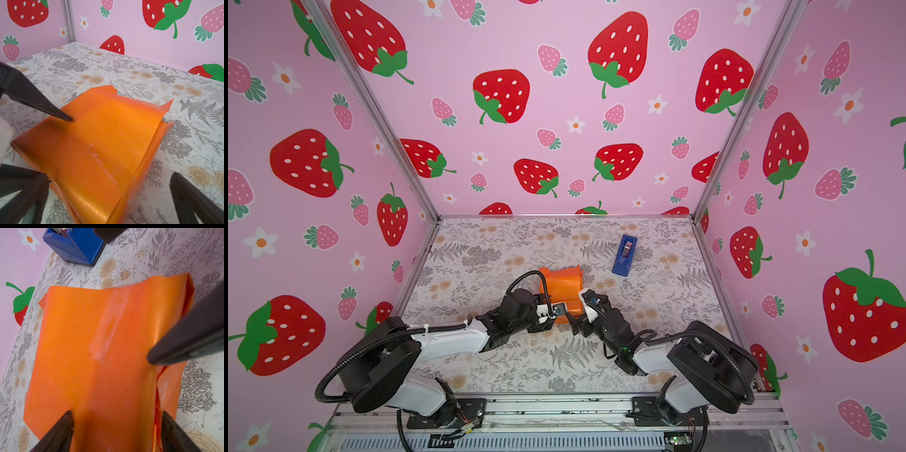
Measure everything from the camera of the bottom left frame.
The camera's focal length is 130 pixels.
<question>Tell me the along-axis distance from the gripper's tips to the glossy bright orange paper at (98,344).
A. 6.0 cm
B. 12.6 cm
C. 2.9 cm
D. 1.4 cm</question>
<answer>C.</answer>
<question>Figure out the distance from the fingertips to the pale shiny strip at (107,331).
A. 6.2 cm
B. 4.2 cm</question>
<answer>A.</answer>
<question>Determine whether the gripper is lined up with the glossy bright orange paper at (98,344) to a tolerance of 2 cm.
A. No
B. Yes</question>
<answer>A.</answer>
